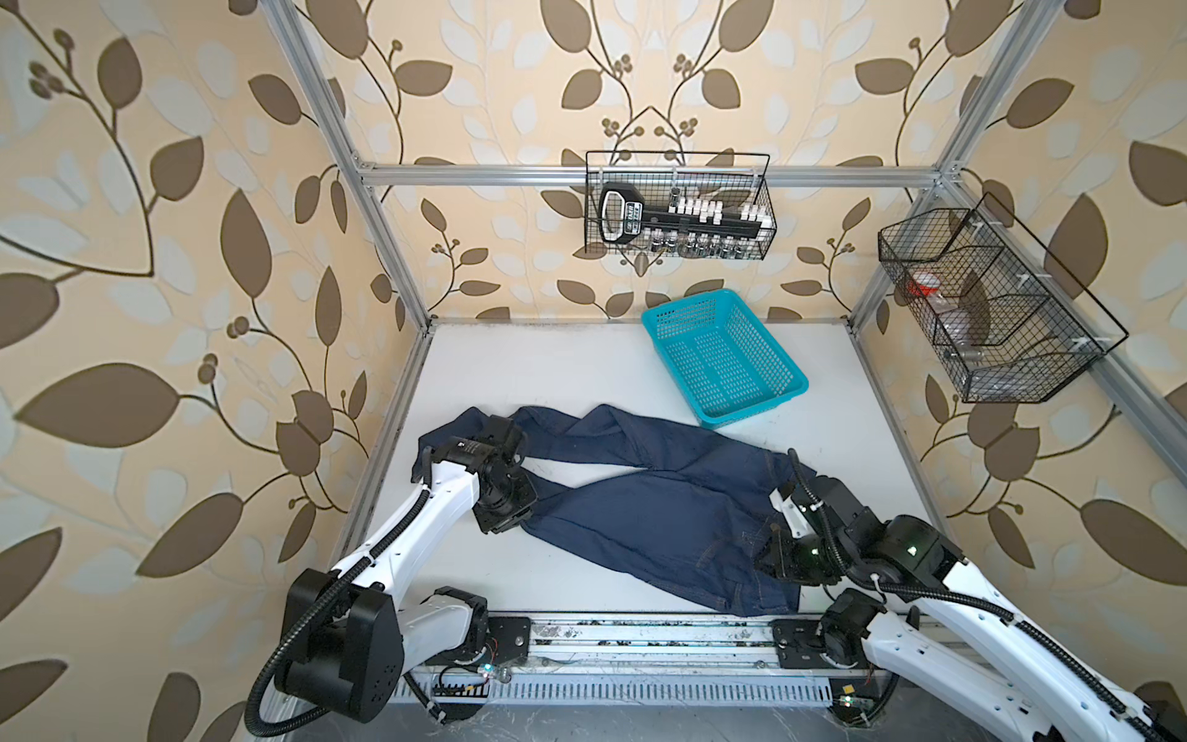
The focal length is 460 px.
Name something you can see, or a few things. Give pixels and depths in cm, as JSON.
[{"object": "black handled tool in basket", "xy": [621, 206], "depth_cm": 84.0}, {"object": "aluminium frame back crossbar", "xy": [369, 177], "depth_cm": 93.1}, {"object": "aluminium frame post", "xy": [285, 17], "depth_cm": 72.4}]
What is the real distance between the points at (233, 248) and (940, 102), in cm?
119.9
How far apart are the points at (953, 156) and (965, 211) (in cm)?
13.9
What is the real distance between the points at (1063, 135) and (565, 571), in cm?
107.6
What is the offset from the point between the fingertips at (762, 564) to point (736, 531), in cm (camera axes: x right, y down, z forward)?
-2.5, -3.1, 6.0
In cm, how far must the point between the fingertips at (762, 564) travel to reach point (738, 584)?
8.1
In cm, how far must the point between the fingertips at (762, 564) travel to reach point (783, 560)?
11.0
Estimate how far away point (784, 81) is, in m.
0.814
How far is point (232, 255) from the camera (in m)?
0.647
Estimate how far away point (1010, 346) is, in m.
0.750
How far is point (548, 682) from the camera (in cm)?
72.2
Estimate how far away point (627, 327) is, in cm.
123.6
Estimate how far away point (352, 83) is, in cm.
82.1
